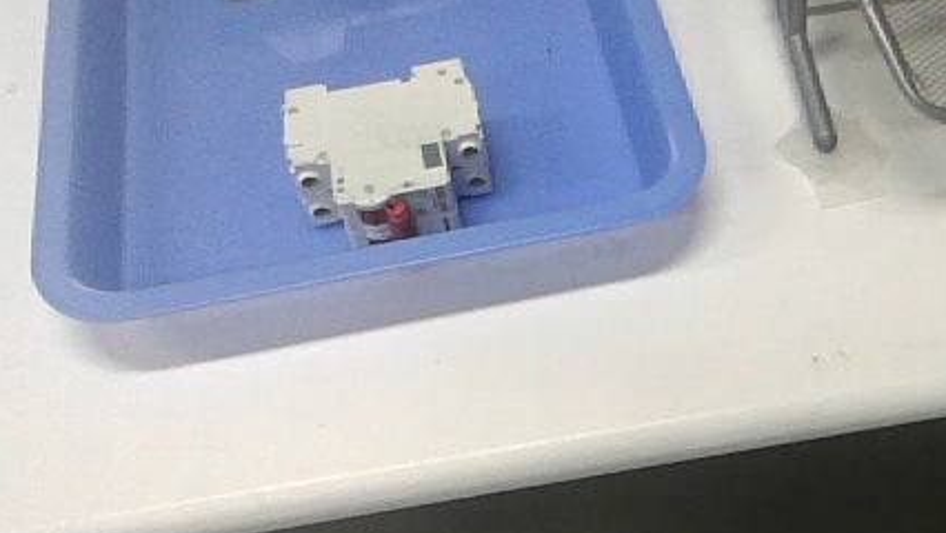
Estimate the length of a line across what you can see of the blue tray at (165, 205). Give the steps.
True size ~ 26.5 cm
Edge pixels: (43, 123), (696, 123)
Size in pixels = 696 - 43 = 653 px
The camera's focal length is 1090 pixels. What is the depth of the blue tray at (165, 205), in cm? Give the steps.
Distance from the camera = focal length * true size / size in pixels = 1090 * 26.5 / 653 = 44.2 cm
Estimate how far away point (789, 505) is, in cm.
117.2
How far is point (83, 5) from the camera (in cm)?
48.9
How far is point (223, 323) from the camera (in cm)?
42.8
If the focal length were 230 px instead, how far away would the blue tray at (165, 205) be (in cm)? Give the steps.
Distance from the camera = focal length * true size / size in pixels = 230 * 26.5 / 653 = 9.3 cm
